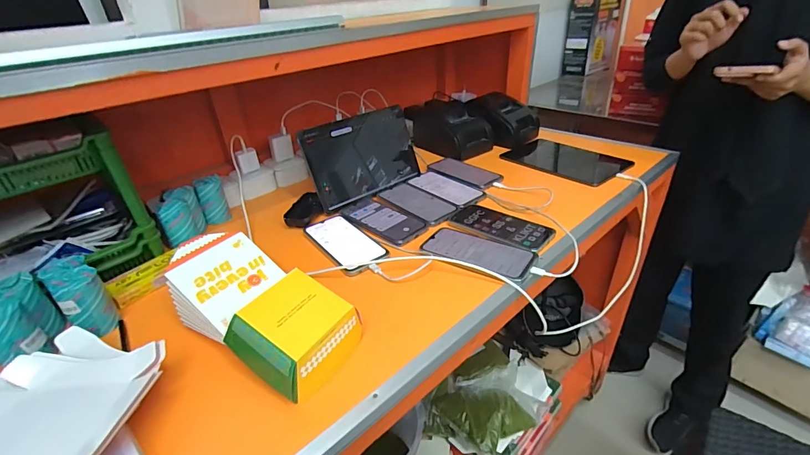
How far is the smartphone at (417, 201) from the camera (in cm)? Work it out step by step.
Edge pixels: (387, 189), (448, 217)
Actual size across the view ≈ 13.1 cm
Apparent size = √((448 - 387)² + (217 - 189)²) = 67 px
Focal length ≈ 390 px
Distance from the camera = focal length × actual size / apparent size = 390 × 13.1 / 67 = 76.3 cm
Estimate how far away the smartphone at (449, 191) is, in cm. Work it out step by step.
Edge pixels: (407, 182), (483, 194)
Actual size across the view ≈ 16.0 cm
Apparent size = √((483 - 407)² + (194 - 182)²) = 77 px
Distance from the camera = focal length × actual size / apparent size = 390 × 16.0 / 77 = 81.0 cm
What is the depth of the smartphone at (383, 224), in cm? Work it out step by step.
Edge pixels: (349, 205), (414, 237)
Actual size across the view ≈ 13.4 cm
Apparent size = √((414 - 349)² + (237 - 205)²) = 72 px
Distance from the camera = focal length × actual size / apparent size = 390 × 13.4 / 72 = 72.6 cm
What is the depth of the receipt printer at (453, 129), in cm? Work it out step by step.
Edge pixels: (412, 129), (492, 129)
Actual size across the view ≈ 20.6 cm
Apparent size = 492 - 412 = 80 px
Distance from the camera = focal length × actual size / apparent size = 390 × 20.6 / 80 = 100.4 cm
